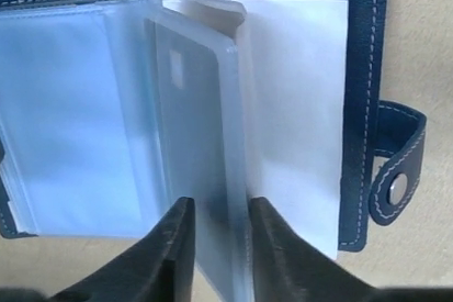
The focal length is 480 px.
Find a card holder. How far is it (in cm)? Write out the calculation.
Position in the image: (158, 90)
Edges: (2, 164), (423, 138)
Apparent size = sqrt((423 - 2)^2 + (164 - 138)^2) = 422 px
True size ≈ 15.4 cm
Depth = focal length * true size / apparent size = 480 * 15.4 / 422 = 17.5 cm
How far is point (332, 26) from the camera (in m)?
0.15
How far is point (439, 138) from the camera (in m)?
0.18
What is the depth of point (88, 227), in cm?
19.7
